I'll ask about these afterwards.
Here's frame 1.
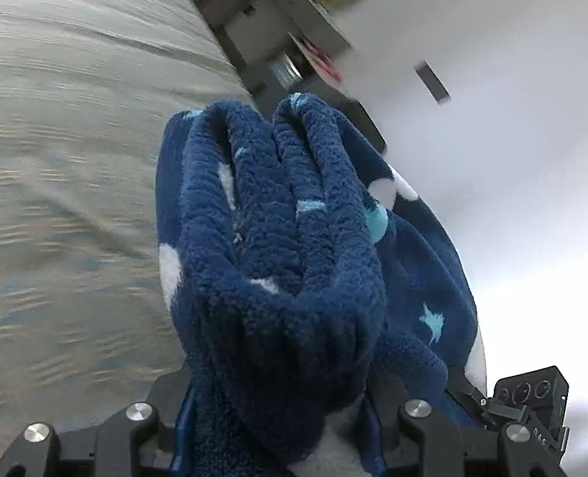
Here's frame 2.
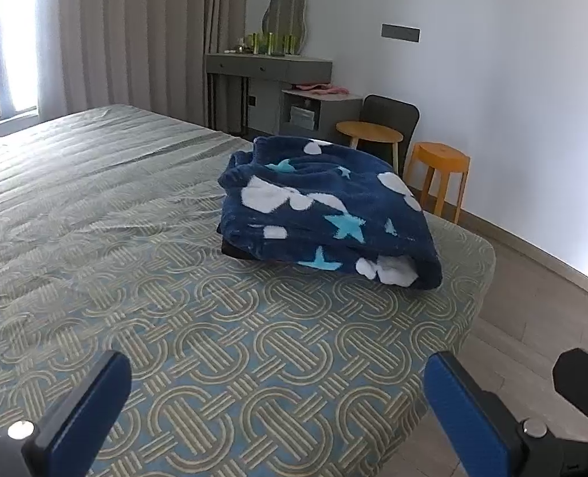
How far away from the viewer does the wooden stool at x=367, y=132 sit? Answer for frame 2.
181.3 cm
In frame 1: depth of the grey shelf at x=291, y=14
164.9 cm
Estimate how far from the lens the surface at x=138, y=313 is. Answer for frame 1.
23.9 cm
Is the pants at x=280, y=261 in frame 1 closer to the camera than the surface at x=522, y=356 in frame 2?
yes
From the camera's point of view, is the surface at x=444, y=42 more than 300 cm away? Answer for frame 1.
no
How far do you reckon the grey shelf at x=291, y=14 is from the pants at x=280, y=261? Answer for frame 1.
199.3 cm
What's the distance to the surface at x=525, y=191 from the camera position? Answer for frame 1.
148.8 cm
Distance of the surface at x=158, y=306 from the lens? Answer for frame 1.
25.6 cm
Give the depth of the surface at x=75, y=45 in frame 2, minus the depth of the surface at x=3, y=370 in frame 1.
149.3 cm
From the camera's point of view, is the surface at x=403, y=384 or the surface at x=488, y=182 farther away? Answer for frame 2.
the surface at x=488, y=182
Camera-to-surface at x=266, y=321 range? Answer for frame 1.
7.4 cm
